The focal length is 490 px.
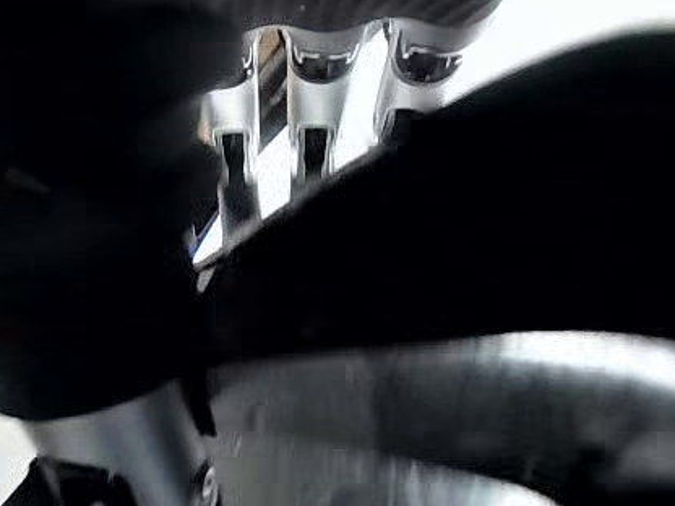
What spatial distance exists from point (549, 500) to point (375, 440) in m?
0.04

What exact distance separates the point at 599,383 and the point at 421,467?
0.04 m

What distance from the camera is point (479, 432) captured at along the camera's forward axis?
10.9 cm

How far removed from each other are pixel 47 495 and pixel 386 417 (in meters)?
0.06

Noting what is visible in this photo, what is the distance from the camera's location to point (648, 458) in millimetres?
101

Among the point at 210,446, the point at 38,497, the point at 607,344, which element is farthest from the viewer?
the point at 607,344

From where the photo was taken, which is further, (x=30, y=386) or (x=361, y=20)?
(x=361, y=20)

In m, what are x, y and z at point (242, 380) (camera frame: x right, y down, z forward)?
(-0.017, 0.023, 0.085)

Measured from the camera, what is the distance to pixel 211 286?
0.272 ft

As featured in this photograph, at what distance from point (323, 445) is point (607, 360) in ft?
0.21

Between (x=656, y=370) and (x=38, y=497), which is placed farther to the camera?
(x=656, y=370)

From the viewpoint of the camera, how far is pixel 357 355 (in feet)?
0.32

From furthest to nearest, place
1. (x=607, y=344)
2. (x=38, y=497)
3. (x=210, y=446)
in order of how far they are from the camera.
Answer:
(x=607, y=344) → (x=210, y=446) → (x=38, y=497)

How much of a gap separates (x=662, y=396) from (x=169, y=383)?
91mm

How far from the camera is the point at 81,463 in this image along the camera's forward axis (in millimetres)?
62

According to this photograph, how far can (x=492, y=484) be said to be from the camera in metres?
0.11

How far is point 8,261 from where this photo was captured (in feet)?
0.15

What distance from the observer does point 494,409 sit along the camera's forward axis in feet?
0.37

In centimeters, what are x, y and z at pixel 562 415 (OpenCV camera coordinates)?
(5.1, 3.7, 11.7)

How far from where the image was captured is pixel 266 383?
0.284 feet

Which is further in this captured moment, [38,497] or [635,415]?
[635,415]

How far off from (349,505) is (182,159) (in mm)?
74

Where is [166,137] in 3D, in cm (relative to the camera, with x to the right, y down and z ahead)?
(-1.9, -1.3, 5.1)
